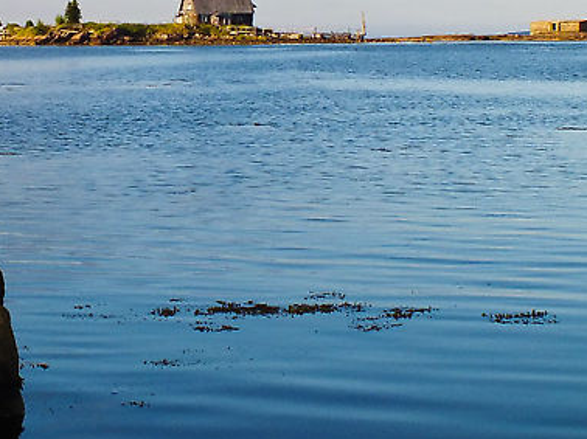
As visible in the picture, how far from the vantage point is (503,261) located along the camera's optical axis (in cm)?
2426

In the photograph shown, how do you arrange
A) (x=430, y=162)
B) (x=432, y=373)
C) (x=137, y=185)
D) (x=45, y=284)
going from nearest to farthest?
(x=432, y=373) → (x=45, y=284) → (x=137, y=185) → (x=430, y=162)

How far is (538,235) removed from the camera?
27.5 metres

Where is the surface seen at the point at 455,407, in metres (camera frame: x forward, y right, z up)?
(14.51, 1.84, -2.15)

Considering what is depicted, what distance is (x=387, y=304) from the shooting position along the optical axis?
789 inches

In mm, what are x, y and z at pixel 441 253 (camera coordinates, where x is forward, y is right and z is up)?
(25125, 2944, -668)

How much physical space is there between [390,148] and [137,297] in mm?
29841

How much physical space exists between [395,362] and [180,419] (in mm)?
3685

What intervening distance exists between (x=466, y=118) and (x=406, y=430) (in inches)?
2163

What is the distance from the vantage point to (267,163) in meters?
43.0

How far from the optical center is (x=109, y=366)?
52.3 ft

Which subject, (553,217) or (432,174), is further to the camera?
(432,174)

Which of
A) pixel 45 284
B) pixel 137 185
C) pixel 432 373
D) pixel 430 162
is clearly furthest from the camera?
pixel 430 162

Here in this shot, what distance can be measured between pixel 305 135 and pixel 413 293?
34.6 metres

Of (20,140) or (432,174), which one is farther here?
(20,140)

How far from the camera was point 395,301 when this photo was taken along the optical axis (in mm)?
20325

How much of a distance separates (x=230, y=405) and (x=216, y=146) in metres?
35.9

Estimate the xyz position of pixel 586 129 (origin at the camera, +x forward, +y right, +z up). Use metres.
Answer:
(58.79, 13.55, 4.27)

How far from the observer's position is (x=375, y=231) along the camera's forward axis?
2790cm

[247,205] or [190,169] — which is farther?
[190,169]

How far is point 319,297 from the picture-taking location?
67.8 feet

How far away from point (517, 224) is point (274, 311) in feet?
36.8

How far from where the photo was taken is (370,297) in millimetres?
20684
